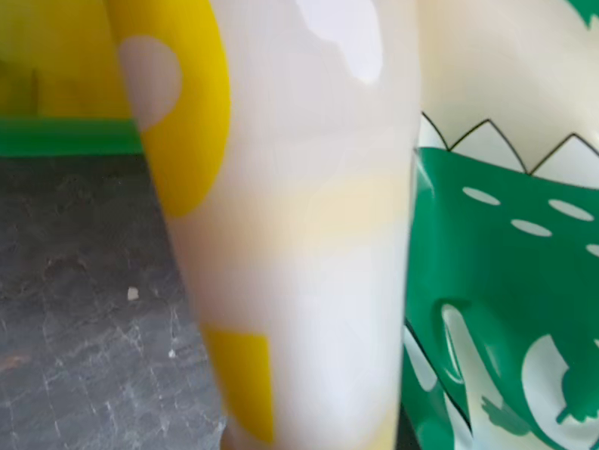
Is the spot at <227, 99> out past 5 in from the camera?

no

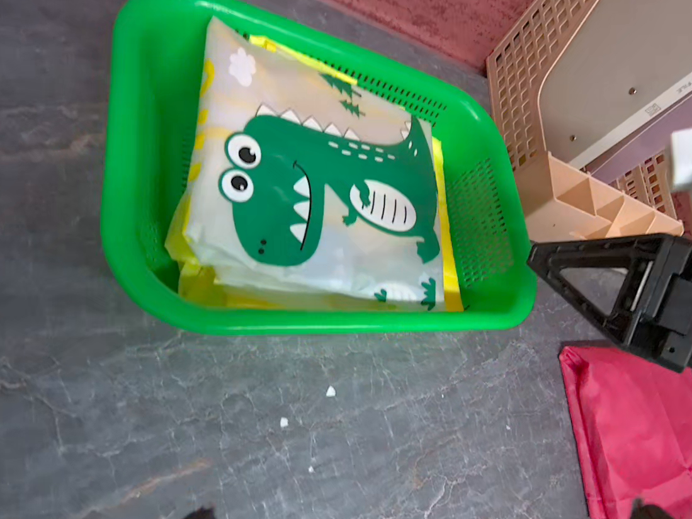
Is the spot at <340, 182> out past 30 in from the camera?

no

